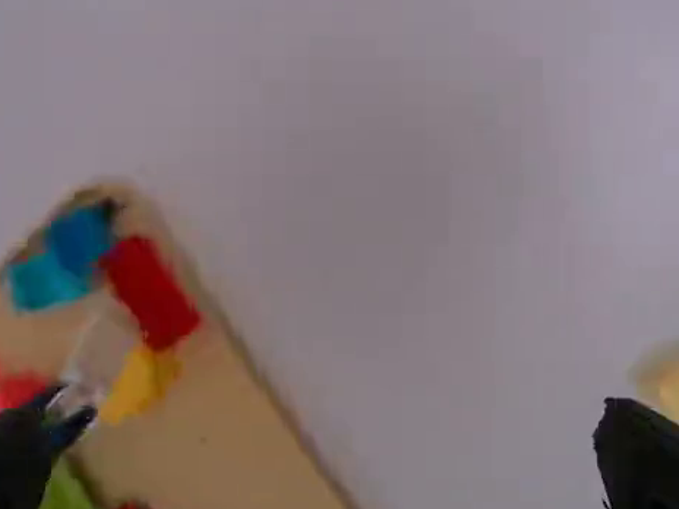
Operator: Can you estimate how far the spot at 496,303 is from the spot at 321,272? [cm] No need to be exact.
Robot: 10
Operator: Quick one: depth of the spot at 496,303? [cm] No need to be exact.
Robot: 29
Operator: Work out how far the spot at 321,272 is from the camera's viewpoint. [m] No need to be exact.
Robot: 0.32
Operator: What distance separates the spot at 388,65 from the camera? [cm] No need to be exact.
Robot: 28
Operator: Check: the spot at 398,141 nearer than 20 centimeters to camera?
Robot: No
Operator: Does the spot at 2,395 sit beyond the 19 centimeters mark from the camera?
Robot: Yes
